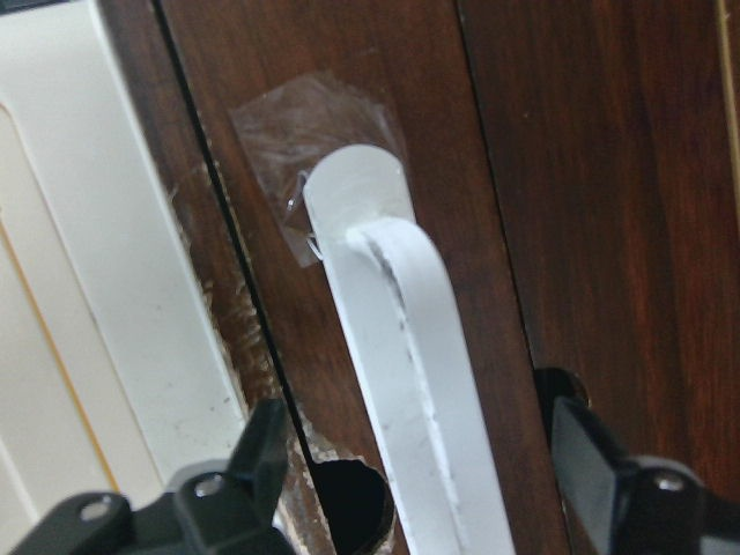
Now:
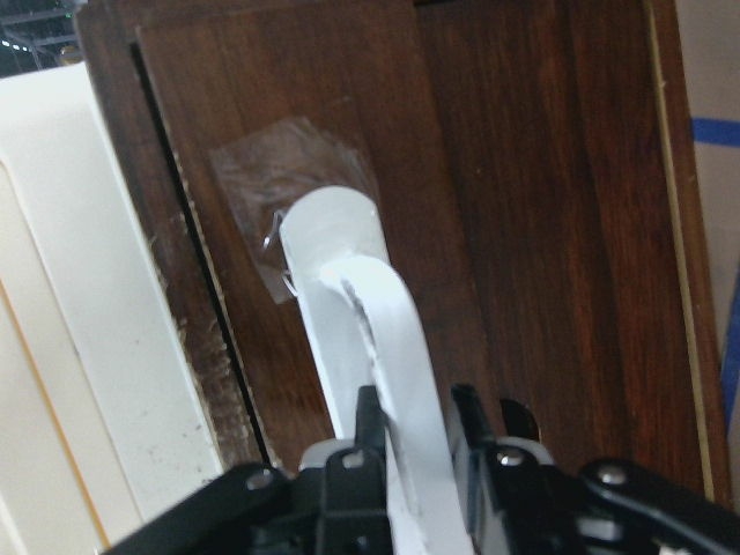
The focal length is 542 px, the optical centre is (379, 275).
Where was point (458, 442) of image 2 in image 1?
on the gripper
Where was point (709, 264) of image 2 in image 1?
out of view
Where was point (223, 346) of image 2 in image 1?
[252, 311]
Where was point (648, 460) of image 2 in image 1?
[703, 431]
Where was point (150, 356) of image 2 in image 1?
[173, 323]
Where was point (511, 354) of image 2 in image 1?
[560, 318]
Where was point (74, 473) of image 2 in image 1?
[95, 450]
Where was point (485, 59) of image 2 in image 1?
out of view
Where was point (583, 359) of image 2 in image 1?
[636, 323]
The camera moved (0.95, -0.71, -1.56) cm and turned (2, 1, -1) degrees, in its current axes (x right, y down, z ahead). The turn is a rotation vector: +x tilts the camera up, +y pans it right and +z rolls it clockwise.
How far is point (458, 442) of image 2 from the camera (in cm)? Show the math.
Same point in image 1: it moves with the camera, so can't triangulate
Estimated depth ≈ 13.4 cm
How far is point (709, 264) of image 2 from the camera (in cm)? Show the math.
Same point in image 1: out of view, so can't triangulate
Estimated depth ≈ 22.4 cm
